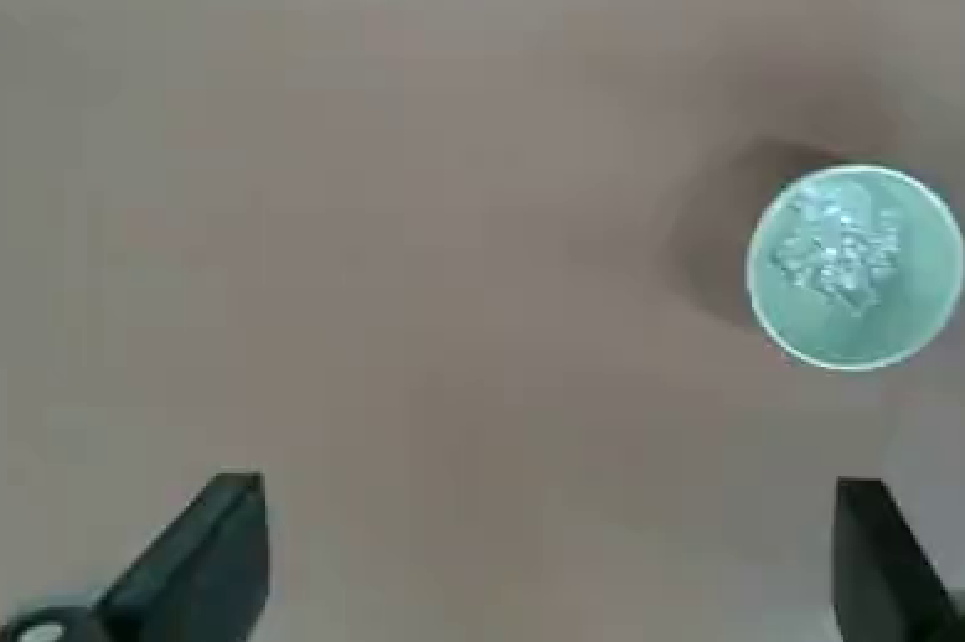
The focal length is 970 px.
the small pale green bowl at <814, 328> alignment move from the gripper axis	Right by 0.125 metres, then down by 0.088 metres.
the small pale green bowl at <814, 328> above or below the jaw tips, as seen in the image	Above.
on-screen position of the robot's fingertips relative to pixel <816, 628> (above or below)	Above.
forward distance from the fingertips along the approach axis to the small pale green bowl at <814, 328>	0.410 metres.
